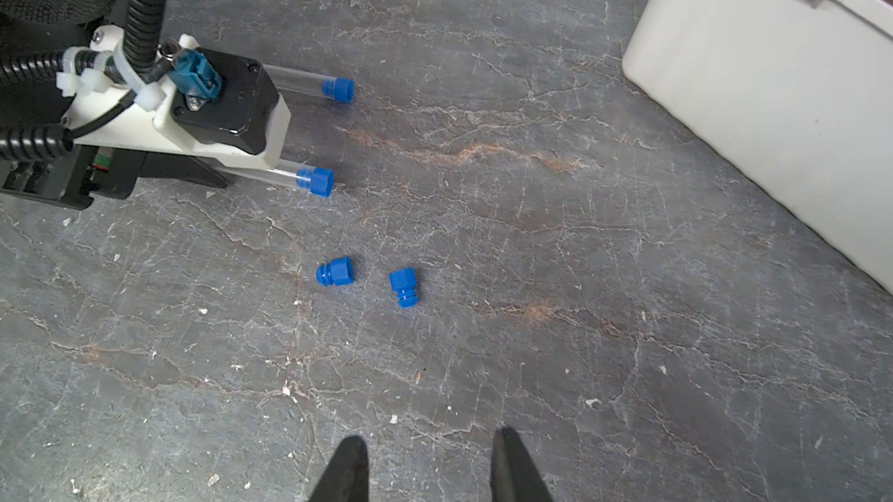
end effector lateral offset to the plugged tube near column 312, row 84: Left: 0.09 meters
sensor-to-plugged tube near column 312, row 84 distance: 0.33 meters
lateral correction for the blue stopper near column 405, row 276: Left
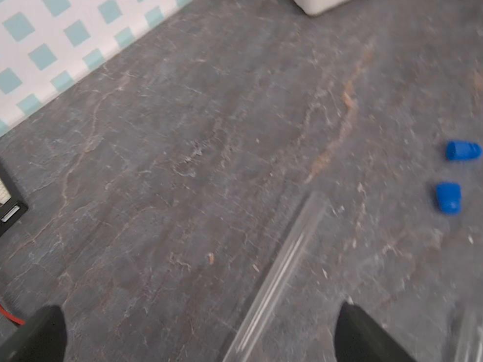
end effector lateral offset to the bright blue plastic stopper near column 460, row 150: Right: 0.21 meters
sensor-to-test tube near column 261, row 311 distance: 0.25 meters
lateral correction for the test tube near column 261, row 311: Right
